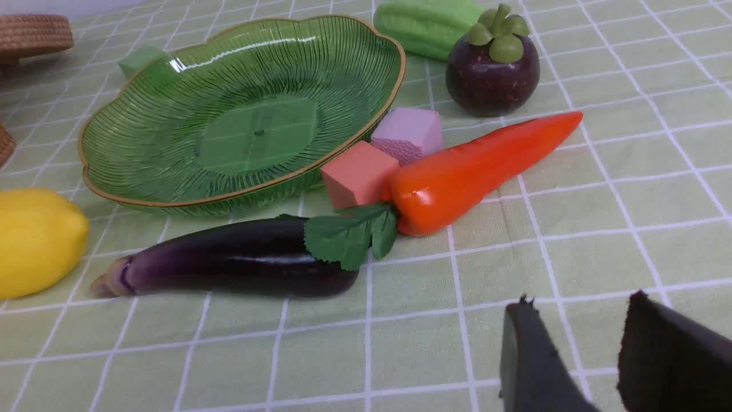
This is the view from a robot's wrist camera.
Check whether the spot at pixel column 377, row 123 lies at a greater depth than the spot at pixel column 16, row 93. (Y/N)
N.

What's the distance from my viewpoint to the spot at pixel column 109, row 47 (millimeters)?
Roughly 632 mm.

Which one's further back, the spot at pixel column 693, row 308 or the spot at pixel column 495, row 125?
The spot at pixel column 495, row 125.

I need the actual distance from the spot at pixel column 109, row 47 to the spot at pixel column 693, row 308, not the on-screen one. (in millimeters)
Roughly 660 mm.

